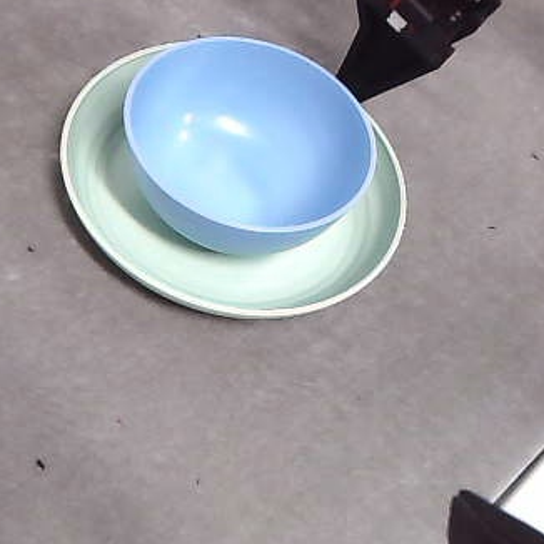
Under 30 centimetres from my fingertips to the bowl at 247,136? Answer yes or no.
No
